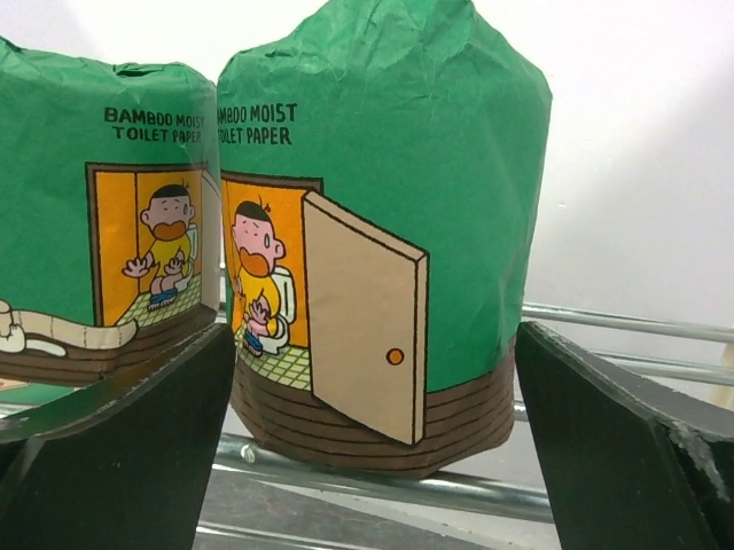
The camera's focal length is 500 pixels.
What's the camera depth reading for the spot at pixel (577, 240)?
472 millimetres

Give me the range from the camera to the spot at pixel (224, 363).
140 millimetres

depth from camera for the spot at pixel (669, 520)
71 millimetres

